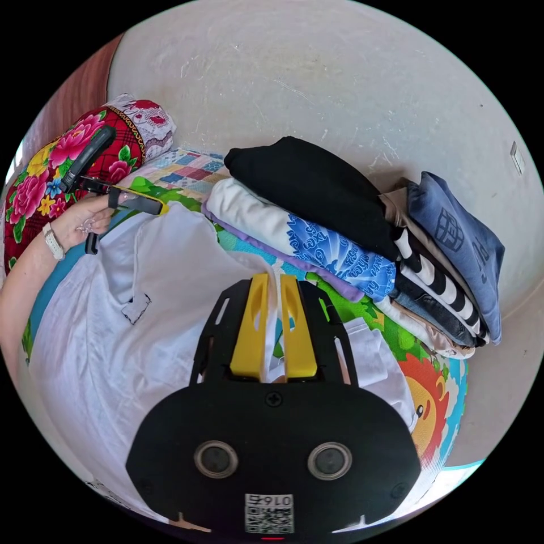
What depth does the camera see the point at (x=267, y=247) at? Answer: 43.2 centimeters.
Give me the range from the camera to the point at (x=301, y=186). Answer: 33.7 centimeters.
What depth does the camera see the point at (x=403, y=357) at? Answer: 37.4 centimeters.
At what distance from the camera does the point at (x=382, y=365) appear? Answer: 32.5 centimeters.
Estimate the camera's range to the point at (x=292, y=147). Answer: 42.9 centimeters.
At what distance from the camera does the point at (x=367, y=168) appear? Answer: 53.3 centimeters.
